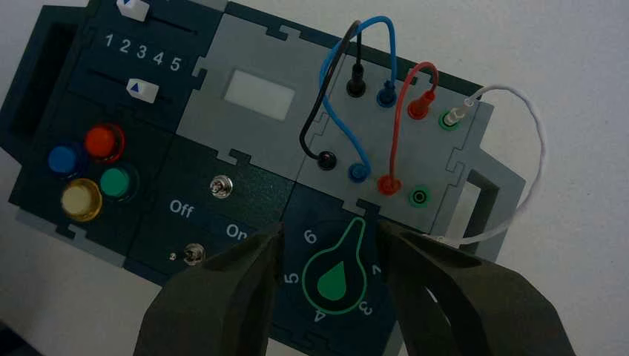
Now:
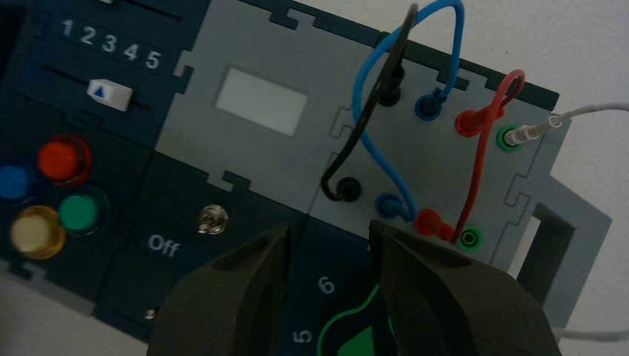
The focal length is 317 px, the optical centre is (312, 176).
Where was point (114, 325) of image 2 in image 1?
[140, 274]
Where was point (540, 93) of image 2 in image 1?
[471, 86]
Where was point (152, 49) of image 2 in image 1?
[175, 55]
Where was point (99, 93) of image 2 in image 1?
[135, 88]
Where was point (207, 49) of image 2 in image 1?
[217, 55]
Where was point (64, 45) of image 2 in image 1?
[106, 53]
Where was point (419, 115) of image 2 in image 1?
[380, 103]
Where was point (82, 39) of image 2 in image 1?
[120, 49]
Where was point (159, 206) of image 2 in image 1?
[179, 177]
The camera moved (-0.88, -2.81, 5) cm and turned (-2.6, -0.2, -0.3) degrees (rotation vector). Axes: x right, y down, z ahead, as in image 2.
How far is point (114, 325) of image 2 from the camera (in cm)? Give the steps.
In image 1: (140, 274)
Lens distortion: small
With the camera's turn undone = (140, 274) rotated by (2.6, 0.2, 0.3) degrees = (143, 257)
Parallax in y = 257 - 325 = -68 px
Pixels from centre = 257 - 176 = 81 px
Depth = (focal length × move down - pixels from centre × move ahead) / parallax = (317 × (-2.81) - 81 × 5) / (-68) = (-890.77 - 405) / (-68) = -1295.77 / (-68) = 19.1 cm
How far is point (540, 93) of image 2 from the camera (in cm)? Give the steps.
In image 1: (471, 86)
Lens distortion: small
With the camera's turn undone = (471, 86) rotated by (2.6, 0.2, 0.3) degrees = (475, 71)
Parallax in x = 475 - 540 = -65 px
Pixels from centre = 475 - 312 = 163 px
Depth = (focal length × move right - pixels from centre × move ahead) / parallax = (317 × (-0.88) - 163 × 5) / (-65) = (-278.96 - 815) / (-65) = -1093.96 / (-65) = 16.8 cm
